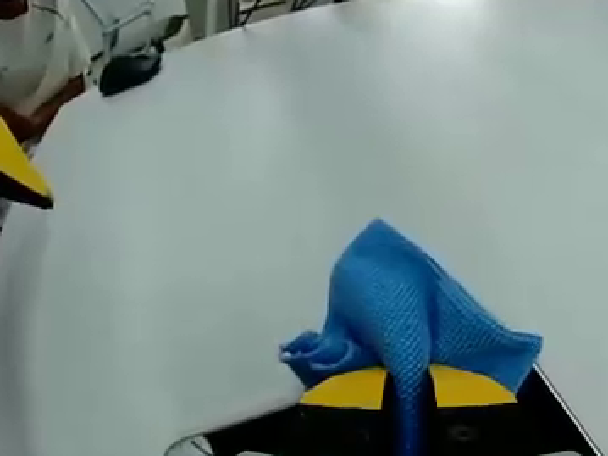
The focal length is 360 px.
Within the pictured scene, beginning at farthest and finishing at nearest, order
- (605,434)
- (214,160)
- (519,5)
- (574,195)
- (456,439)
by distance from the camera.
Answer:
(519,5) → (214,160) → (574,195) → (605,434) → (456,439)

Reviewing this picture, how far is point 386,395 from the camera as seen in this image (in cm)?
9.1

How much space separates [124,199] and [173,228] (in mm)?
67

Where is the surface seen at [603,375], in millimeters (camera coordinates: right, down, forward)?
(121, 68, 102)

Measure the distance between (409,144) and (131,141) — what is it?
24.9cm

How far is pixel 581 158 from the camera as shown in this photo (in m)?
0.181

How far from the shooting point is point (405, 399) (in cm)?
9.6

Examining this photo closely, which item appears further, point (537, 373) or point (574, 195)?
point (574, 195)

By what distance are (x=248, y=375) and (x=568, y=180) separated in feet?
0.683

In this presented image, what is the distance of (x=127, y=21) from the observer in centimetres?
173.5

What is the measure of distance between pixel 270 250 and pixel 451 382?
11.9cm

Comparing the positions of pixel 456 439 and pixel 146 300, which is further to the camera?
pixel 146 300

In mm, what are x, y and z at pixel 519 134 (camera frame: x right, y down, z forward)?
(145, -64, 206)

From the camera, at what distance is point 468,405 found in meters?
0.076

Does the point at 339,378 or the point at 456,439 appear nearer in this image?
the point at 456,439

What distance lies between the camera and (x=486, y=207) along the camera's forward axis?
0.571 ft

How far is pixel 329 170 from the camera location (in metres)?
0.218

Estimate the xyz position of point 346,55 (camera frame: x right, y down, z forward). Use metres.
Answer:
(0.036, -0.173, 0.328)

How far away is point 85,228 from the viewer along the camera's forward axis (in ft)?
0.778

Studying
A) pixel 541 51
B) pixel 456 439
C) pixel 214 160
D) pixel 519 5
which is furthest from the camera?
pixel 519 5

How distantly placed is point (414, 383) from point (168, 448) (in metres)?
0.109

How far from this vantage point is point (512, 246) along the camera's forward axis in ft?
0.511

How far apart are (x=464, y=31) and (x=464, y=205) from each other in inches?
11.18
